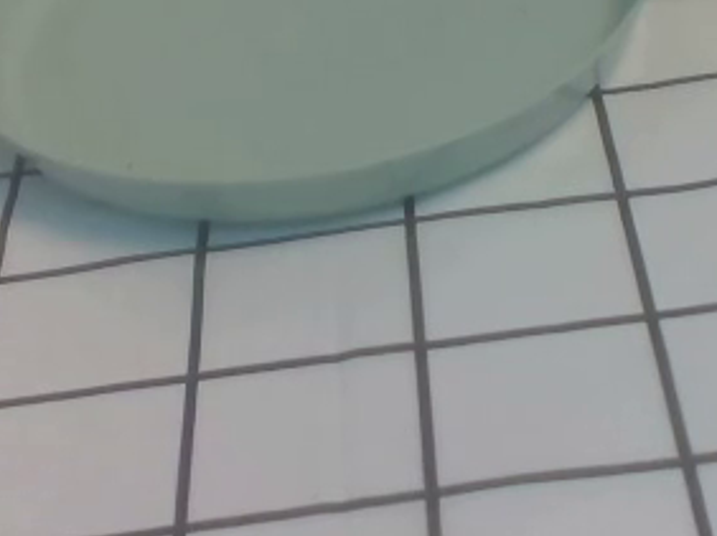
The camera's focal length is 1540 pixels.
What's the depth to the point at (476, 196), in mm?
357mm.
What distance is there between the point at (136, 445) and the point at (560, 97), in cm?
12.6cm.
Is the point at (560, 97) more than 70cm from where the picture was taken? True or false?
False.
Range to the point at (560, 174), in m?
0.359m.
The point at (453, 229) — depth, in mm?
351mm.
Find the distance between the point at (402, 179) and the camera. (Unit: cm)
34.8cm.
